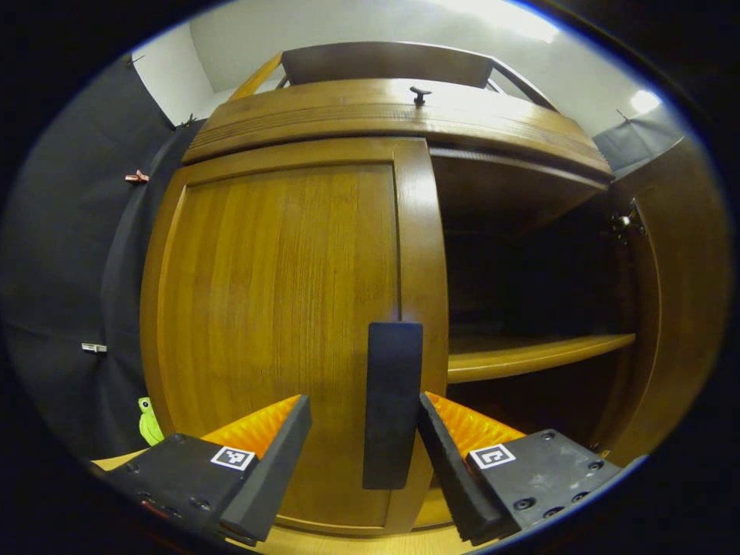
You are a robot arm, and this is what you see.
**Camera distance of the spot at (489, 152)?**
20 cm

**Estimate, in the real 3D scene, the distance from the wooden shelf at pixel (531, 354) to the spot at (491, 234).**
38 cm

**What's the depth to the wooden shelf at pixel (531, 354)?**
19 cm

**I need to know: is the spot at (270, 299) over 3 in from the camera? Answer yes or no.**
Yes

